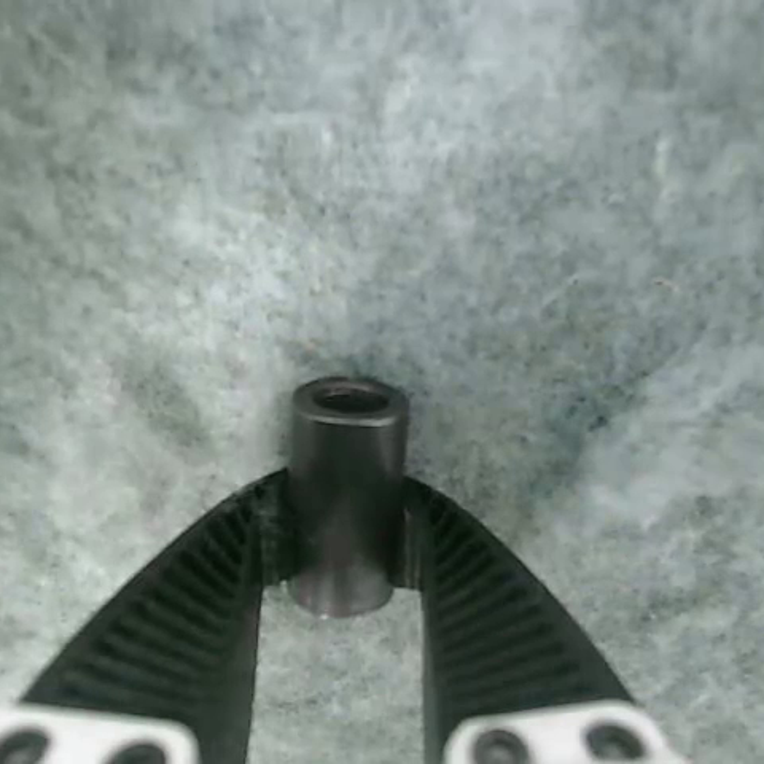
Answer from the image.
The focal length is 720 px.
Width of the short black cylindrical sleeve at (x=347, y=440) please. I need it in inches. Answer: 0.7 in
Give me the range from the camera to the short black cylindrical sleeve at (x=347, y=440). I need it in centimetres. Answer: 10.2 cm
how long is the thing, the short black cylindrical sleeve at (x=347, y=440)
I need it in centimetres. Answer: 3.8 cm
